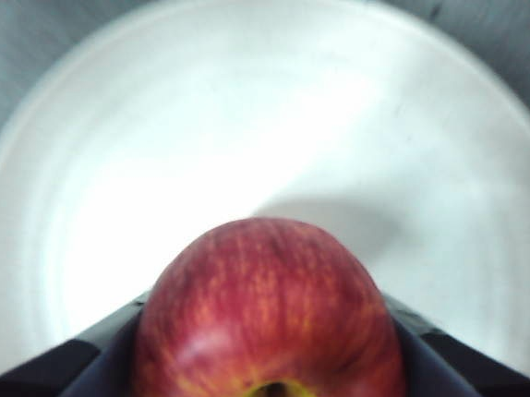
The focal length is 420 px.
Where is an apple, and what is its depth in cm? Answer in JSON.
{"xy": [264, 316], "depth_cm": 8.4}
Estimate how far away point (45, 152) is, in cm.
15.3
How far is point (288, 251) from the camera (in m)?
0.094
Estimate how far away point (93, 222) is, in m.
0.162
